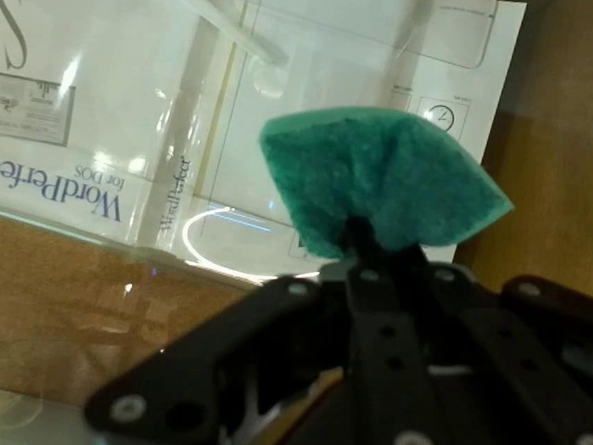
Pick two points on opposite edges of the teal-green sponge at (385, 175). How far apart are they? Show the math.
Actual size ≈ 4.3 cm
Edges: (378, 108), (394, 250)
Size in the image = √((394 − 378)² + (250 − 108)²) = 143 px
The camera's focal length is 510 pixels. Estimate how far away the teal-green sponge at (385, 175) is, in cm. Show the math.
Depth = focal length × actual size ÷ size in the image = 510 × 4.3 ÷ 143 = 15.3 cm
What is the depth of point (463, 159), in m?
0.151
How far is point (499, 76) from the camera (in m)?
0.363
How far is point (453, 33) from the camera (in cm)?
36.2
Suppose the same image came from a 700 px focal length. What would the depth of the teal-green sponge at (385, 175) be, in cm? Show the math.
Depth = focal length × actual size ÷ size in the image = 700 × 4.3 ÷ 143 = 21.0 cm
